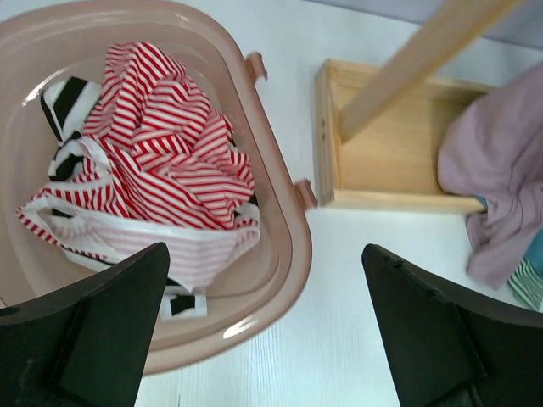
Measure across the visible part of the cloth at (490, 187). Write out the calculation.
Real size ~ 31.5 cm
Endpoints: (490, 92), (490, 286)
Size in the image = 286 - 92 = 194 px
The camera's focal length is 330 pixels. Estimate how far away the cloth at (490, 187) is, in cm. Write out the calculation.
Depth = focal length * real size / size in the image = 330 * 31.5 / 194 = 53.6 cm
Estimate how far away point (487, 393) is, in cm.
6.9
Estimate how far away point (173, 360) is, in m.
0.324
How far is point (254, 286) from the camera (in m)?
0.422
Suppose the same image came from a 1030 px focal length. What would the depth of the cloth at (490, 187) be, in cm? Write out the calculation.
Depth = focal length * real size / size in the image = 1030 * 31.5 / 194 = 167.2 cm
